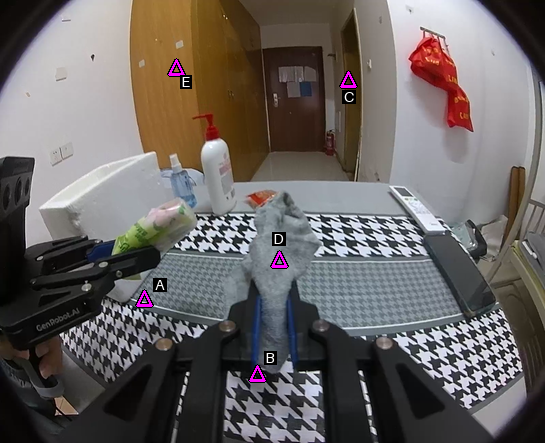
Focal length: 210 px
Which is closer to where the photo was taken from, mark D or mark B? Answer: Mark D is in front.
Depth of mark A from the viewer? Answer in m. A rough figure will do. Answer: Its depth is about 0.24 meters.
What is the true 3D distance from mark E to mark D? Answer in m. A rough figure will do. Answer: My estimate is 1.60 meters.
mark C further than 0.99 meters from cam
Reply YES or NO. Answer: YES
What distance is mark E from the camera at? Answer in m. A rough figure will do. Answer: It's 0.99 meters away.
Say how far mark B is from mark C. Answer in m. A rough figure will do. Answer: 2.86 meters
